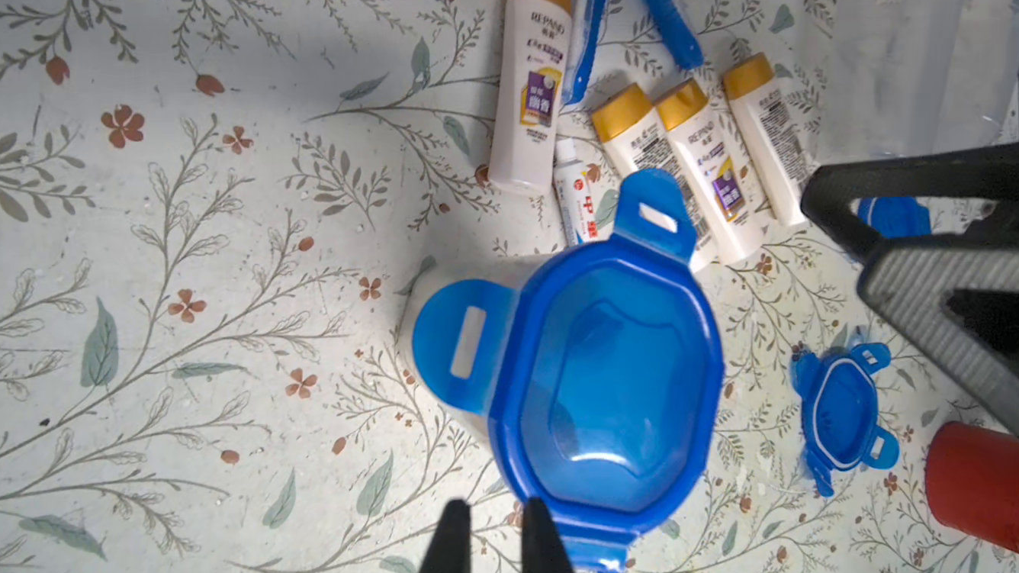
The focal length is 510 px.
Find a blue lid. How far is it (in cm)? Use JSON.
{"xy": [844, 435], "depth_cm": 41.7}
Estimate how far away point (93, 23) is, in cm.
22.2
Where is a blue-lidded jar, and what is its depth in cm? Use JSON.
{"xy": [585, 362], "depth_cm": 14.5}
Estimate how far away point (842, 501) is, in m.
0.42
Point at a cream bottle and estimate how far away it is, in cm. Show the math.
Pixel: (539, 2)
Opposite edges: (500, 77), (560, 84)
Apparent size = √((560 - 500)² + (84 - 77)²) = 60 px
Actual size ≈ 3.4 cm
Depth = focal length × actual size / apparent size = 510 × 3.4 / 60 = 28.9 cm
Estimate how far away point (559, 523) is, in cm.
14.1
